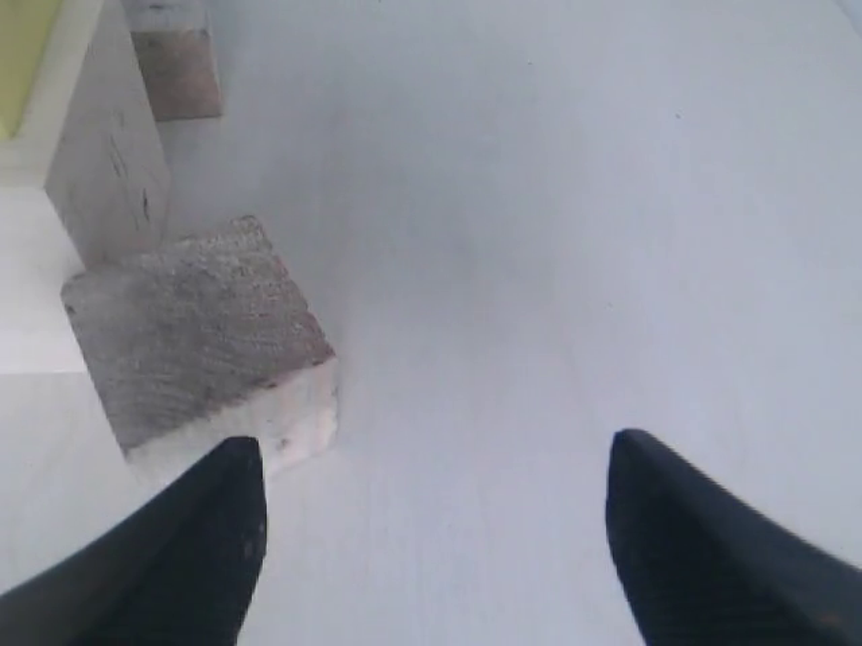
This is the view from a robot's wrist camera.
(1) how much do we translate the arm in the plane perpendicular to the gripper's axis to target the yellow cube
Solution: 9.1 cm left / 7.2 cm up.
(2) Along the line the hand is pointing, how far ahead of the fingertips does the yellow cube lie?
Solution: 5.8 cm.
